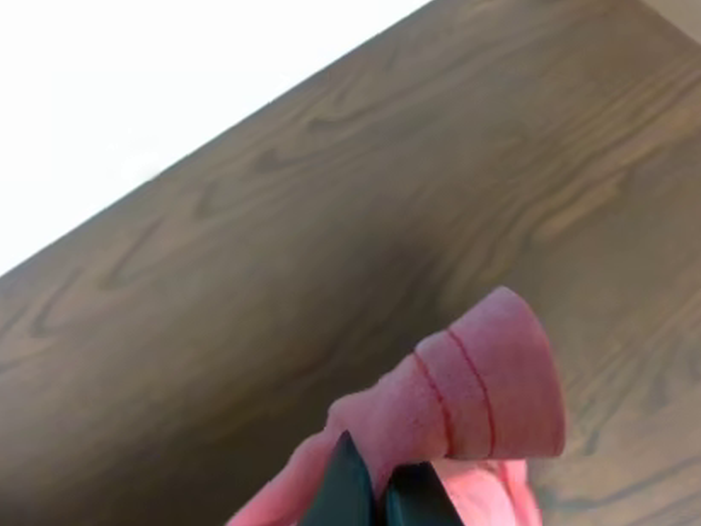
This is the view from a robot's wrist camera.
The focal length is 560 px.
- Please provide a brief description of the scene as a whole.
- A pink cloth with darker red stripes is bunched up near the bottom of the view, with the dark tips of a gripper positioned at it. Behind it lies a brown surface with a visible wood grain, and a bright white area fills the upper left corner.
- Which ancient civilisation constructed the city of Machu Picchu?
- The Inca civilisation
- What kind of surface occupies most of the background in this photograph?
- A brown wood-grain surface
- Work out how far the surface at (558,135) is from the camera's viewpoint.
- 22.3 in
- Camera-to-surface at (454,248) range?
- 21.8 in
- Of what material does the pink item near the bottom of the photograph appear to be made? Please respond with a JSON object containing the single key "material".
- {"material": "fabric"}
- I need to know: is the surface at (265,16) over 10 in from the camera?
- Yes
